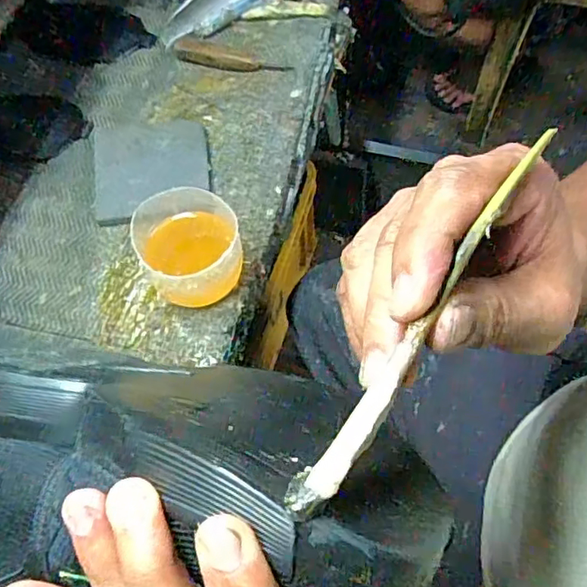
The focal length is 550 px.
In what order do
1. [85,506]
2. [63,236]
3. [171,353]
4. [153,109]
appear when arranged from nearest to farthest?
[85,506] → [171,353] → [63,236] → [153,109]

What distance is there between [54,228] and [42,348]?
129mm

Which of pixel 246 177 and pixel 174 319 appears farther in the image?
pixel 246 177

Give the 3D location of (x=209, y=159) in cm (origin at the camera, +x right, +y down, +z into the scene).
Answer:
(-9.0, -14.5, 59.3)

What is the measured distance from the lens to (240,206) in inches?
22.29

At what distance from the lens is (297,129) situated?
623 mm

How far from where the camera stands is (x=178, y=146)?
0.589 meters

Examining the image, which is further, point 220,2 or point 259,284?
point 220,2

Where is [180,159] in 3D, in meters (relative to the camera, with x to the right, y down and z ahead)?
(-0.120, -0.142, 0.583)

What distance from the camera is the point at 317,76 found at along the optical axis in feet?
2.138

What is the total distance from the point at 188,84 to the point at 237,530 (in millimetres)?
590

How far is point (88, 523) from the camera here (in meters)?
0.174

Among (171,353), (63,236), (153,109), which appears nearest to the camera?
(171,353)

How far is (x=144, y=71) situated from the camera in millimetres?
659

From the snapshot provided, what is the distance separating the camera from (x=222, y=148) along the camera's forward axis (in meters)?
0.600

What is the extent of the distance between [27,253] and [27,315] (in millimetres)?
68

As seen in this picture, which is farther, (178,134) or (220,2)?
(220,2)

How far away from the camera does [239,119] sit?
0.616 metres

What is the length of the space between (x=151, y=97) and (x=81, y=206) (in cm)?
15.8

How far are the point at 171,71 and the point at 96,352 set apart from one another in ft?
1.142

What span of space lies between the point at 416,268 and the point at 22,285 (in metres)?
0.499

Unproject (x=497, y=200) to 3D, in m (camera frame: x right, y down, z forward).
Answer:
(0.063, -0.028, 0.167)

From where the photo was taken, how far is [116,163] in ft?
1.874
